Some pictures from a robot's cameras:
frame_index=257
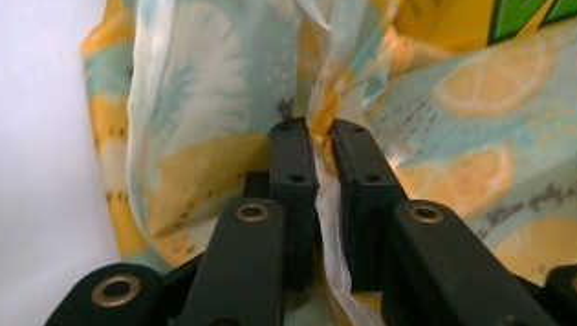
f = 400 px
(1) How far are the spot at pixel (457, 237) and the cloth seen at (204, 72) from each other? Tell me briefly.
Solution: My estimate is 5.8 cm.
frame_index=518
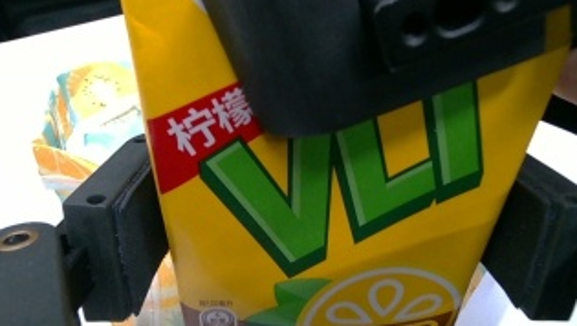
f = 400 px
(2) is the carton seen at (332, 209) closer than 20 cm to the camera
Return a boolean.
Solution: True
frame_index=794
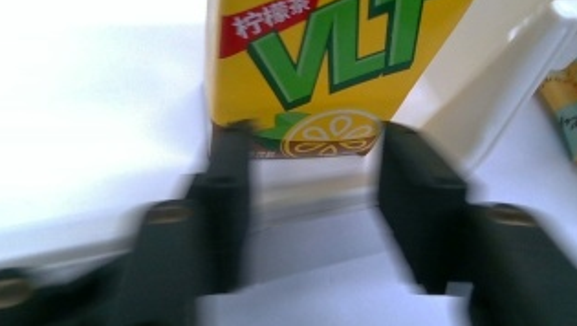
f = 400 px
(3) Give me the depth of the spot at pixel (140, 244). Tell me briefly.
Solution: Depth: 6.6 cm.
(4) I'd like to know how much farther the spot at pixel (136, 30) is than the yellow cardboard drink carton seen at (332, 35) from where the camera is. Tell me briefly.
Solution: 8.5 cm, approximately.
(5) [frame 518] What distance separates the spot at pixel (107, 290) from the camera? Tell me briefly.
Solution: Roughly 7.4 cm.
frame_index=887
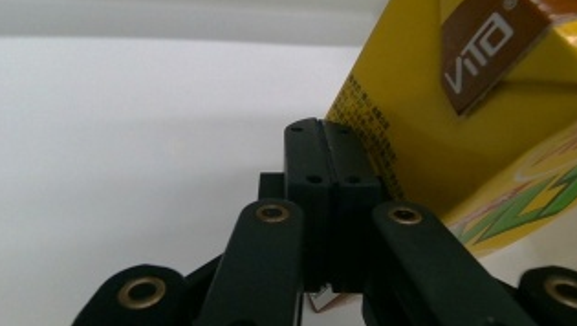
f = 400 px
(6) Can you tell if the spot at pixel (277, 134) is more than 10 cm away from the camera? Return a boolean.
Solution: True
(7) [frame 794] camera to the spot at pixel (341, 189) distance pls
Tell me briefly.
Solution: The depth is 14.9 cm.
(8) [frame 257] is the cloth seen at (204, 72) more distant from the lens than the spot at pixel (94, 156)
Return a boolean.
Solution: False
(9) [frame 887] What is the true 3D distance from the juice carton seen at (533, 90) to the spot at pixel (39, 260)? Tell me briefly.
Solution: 13.3 cm
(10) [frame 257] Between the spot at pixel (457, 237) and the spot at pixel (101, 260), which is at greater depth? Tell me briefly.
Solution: The spot at pixel (101, 260), it's more distant.
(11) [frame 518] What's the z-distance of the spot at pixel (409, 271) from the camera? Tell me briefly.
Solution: Roughly 8.2 cm.
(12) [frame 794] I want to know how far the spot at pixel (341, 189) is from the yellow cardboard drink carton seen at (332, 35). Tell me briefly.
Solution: ~7.2 cm
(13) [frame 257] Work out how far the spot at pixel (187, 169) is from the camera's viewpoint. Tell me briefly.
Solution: It's roughly 8.9 cm from the lens.
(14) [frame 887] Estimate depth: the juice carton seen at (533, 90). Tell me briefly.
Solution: About 5.8 cm.
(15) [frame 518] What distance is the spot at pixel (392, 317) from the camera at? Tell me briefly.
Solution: Roughly 8.8 cm.
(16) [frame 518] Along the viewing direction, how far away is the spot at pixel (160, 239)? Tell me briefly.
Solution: It's 8.4 cm away.
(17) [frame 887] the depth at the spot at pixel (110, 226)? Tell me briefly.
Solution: I'd estimate 13.0 cm.
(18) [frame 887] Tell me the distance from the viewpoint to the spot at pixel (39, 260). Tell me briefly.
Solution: 11.9 cm.
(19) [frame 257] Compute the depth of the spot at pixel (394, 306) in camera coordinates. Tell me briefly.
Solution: It's about 7.2 cm away.
